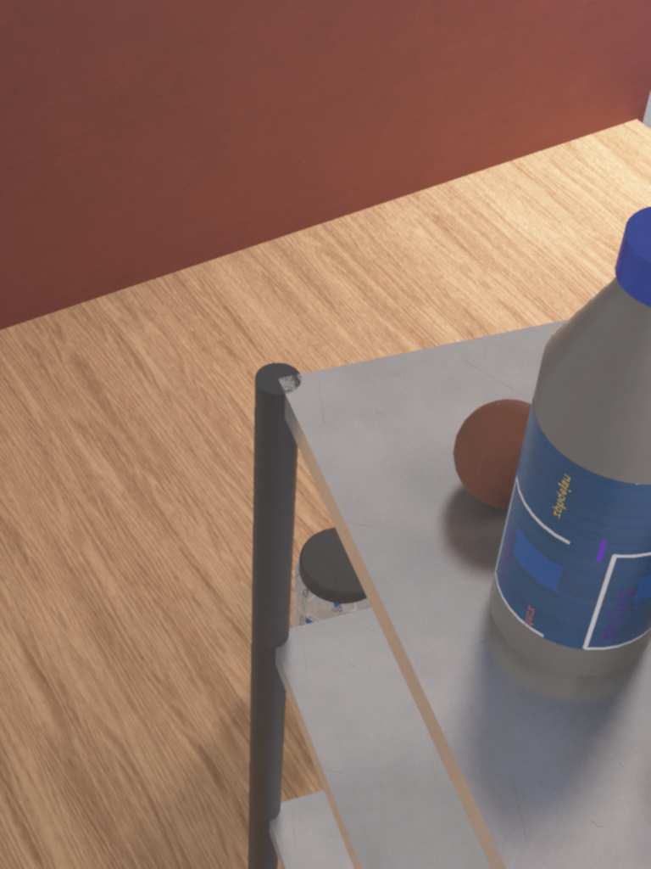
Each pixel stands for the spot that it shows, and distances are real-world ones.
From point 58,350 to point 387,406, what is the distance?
0.853m

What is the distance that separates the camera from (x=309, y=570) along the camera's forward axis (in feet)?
3.313

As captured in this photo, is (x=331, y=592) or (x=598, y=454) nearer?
(x=598, y=454)

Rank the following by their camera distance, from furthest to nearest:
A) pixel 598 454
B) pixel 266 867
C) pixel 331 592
1. pixel 331 592
2. pixel 266 867
3. pixel 598 454

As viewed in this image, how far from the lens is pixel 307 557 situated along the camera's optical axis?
1018mm

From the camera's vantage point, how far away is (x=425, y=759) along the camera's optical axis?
2.025 ft

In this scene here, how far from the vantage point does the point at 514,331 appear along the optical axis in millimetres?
565

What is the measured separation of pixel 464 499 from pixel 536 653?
0.246ft

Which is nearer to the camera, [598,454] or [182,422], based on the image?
[598,454]

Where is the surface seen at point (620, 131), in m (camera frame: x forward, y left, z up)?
(1.655, -0.367, 0.375)

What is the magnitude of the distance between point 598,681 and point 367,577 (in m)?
0.087

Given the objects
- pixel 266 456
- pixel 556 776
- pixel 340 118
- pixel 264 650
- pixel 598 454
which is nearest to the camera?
pixel 598 454

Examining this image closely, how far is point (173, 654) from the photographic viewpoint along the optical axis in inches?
42.63

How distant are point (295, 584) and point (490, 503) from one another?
0.563 metres

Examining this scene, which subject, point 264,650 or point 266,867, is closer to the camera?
point 264,650

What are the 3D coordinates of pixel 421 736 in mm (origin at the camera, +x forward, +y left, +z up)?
(625, -45, -141)

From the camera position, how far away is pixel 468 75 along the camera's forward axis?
57.79 inches

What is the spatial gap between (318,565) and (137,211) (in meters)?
0.496

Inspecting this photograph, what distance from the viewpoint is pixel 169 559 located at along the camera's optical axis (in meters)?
1.151

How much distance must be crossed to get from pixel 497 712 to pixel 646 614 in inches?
2.25

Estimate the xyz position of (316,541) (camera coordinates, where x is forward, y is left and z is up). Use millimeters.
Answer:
(1031, 7, -82)

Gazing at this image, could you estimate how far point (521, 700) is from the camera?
43.6cm

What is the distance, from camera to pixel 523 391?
539 mm
